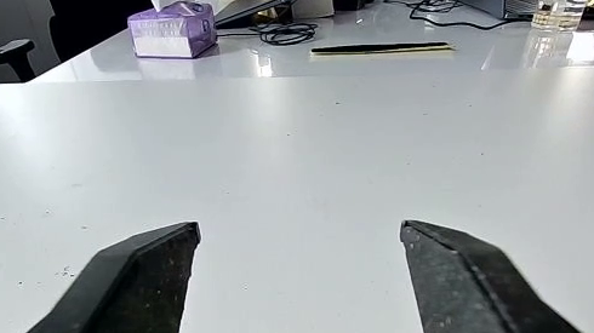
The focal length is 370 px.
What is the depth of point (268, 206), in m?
0.281
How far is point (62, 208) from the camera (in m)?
0.282
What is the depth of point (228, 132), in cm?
39.6
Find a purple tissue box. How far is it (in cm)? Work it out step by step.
Position in the image: (171, 28)
Edge pixels: (133, 42), (215, 22)
Span in pixels = sqrt((215 - 133)**2 + (42 - 22)**2) = 84 px
True span ~ 14.6 cm
Distance = focal length * true span / span in pixels = 370 * 14.6 / 84 = 64.3 cm
